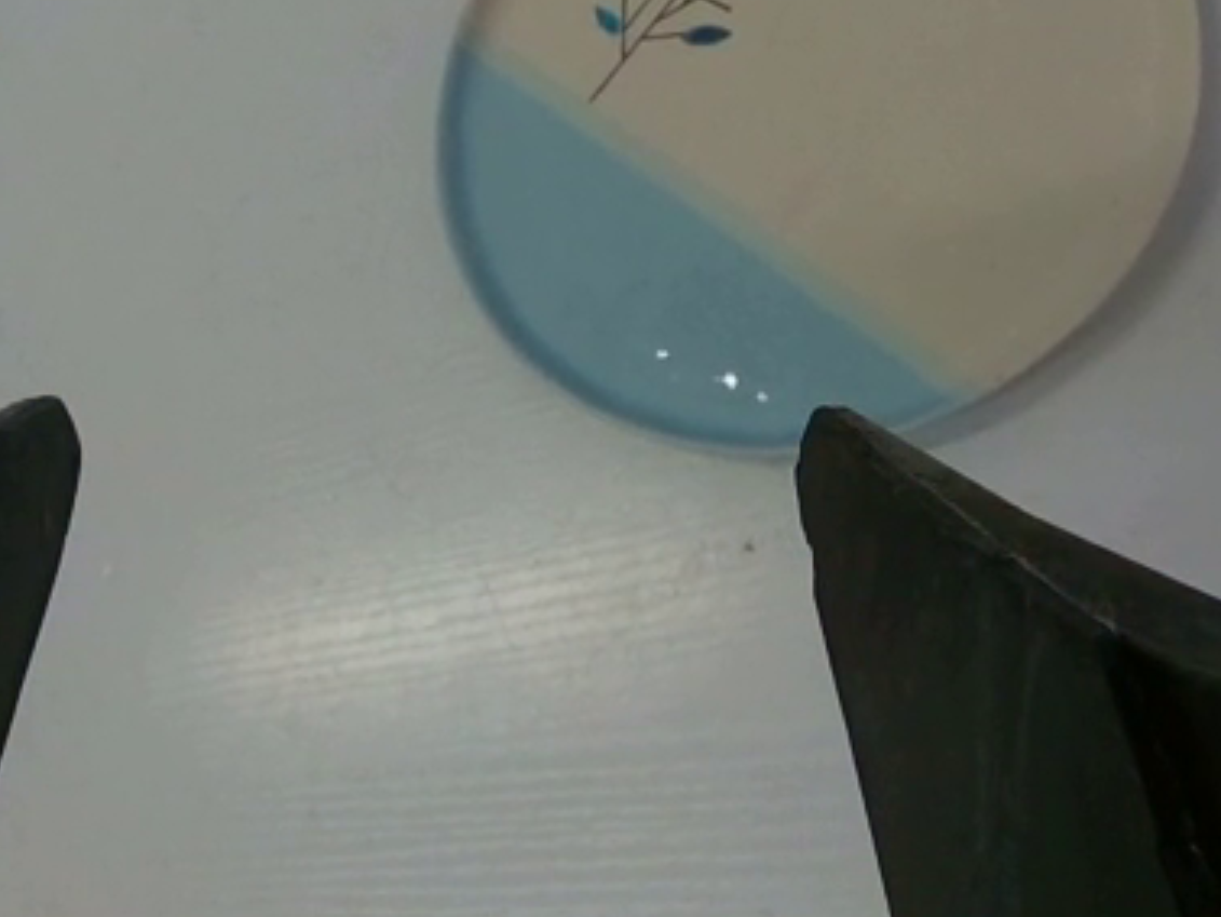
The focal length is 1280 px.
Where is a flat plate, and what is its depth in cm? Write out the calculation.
Position in the image: (824, 108)
Edges: (442, 105), (1199, 105)
Size in pixels = 1199 - 442 = 757 px
Physical size ≈ 20.8 cm
Depth = focal length · physical size / size in pixels = 1280 · 20.8 / 757 = 35.2 cm
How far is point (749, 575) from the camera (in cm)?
32.5
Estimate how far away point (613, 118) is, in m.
0.375
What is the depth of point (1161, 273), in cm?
30.3
